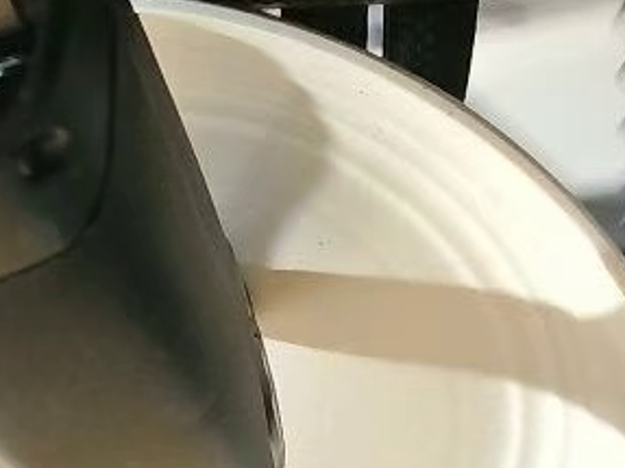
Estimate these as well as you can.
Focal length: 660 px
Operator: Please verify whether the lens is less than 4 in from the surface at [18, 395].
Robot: Yes.
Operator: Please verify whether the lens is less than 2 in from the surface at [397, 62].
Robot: No.
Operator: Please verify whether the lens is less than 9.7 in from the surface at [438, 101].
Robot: Yes.
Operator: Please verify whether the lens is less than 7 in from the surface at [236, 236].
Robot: Yes.
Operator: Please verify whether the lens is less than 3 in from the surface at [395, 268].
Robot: No.
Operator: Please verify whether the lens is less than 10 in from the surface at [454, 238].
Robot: Yes.
